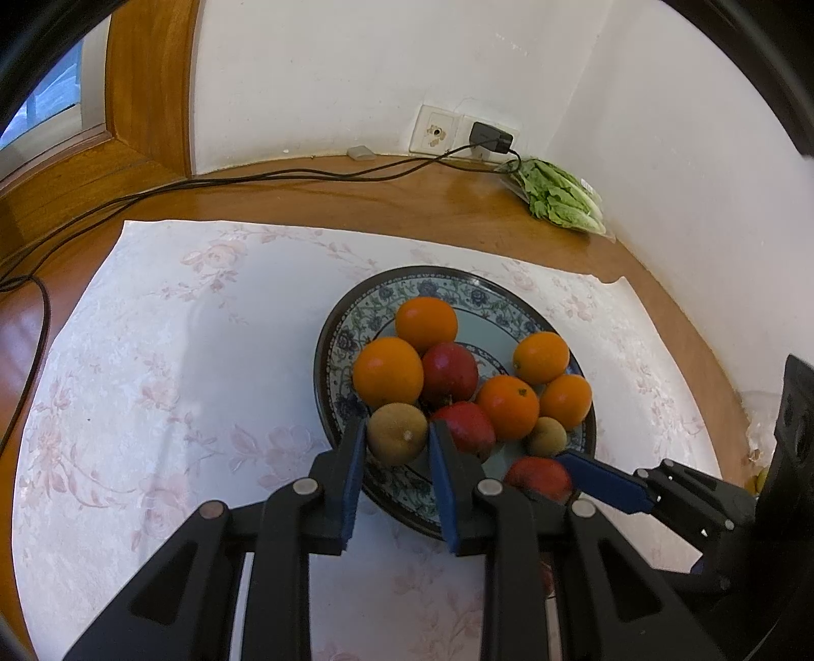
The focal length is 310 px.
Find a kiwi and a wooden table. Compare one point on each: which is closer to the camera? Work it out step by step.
Kiwi: at (398, 433), depth ≈ 11.1 cm
Wooden table: at (356, 199), depth ≈ 31.1 cm
Compare the depths: 11.1 < 31.1
Closer: kiwi
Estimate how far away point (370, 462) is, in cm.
12.9
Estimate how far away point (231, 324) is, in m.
0.166
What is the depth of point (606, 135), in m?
0.464
